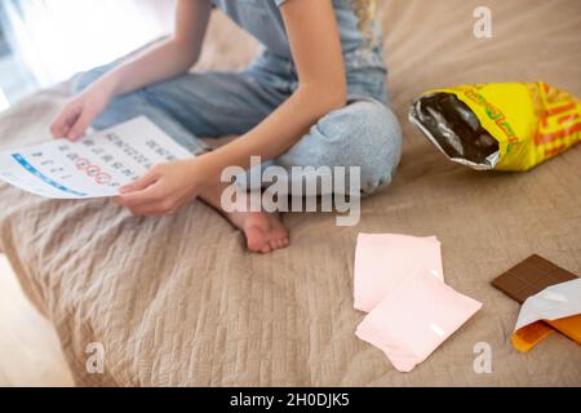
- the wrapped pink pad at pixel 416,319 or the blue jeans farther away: The blue jeans
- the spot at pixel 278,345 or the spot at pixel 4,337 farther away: The spot at pixel 4,337
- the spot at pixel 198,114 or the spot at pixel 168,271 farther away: The spot at pixel 198,114
